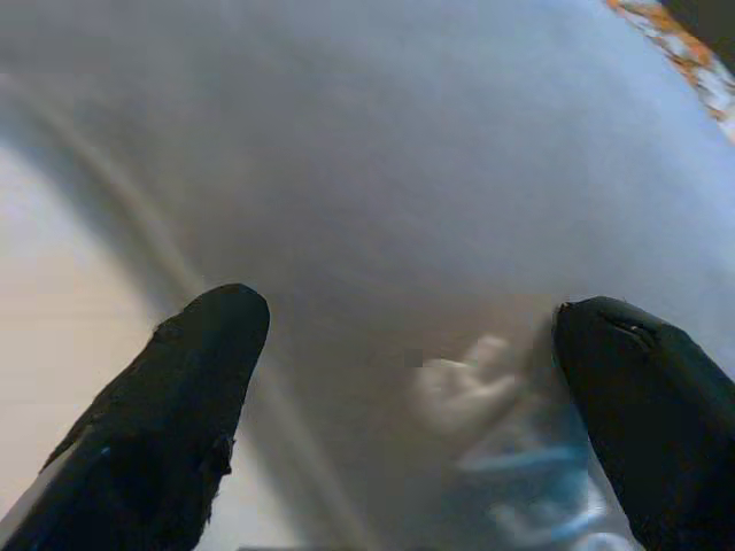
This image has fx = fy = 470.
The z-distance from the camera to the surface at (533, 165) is 129 millimetres.
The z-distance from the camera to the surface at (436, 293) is 108 millimetres.
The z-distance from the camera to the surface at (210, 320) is 80 millimetres.
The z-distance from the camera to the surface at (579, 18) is 164 millimetres.
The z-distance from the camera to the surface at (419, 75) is 135 millimetres.
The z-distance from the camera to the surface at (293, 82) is 133 millimetres.
